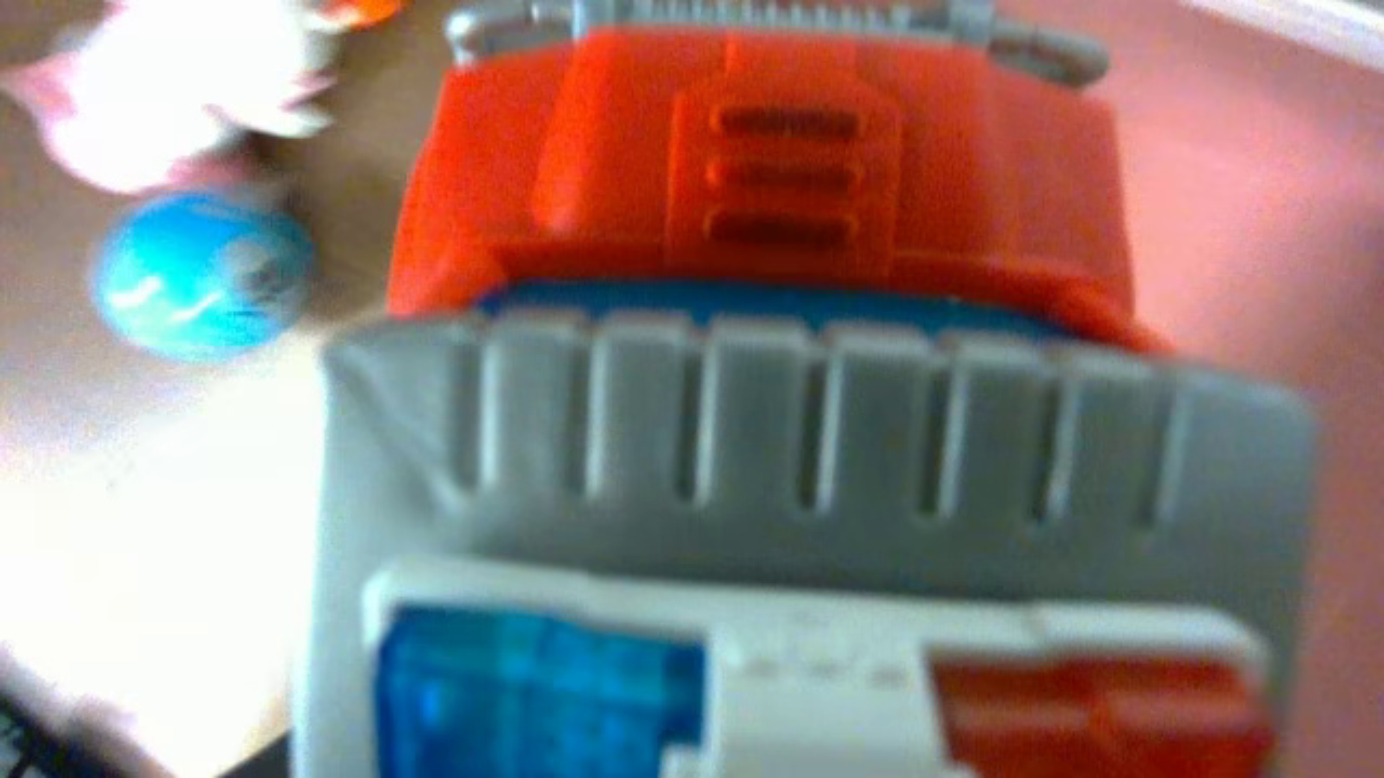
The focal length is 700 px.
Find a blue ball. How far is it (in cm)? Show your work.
Pixel: (204, 262)
Edge pixels: (175, 358), (227, 198)
Size in pixels = √((227 − 175)² + (358 − 198)²) = 168 px
Physical size ≈ 6.0 cm
Distance from the camera = focal length × physical size / size in pixels = 700 × 6.0 / 168 = 25.0 cm
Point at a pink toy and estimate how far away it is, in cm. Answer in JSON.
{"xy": [189, 72], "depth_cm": 24.1}
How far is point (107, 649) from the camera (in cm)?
36.8
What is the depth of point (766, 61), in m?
0.07
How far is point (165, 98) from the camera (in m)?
0.24
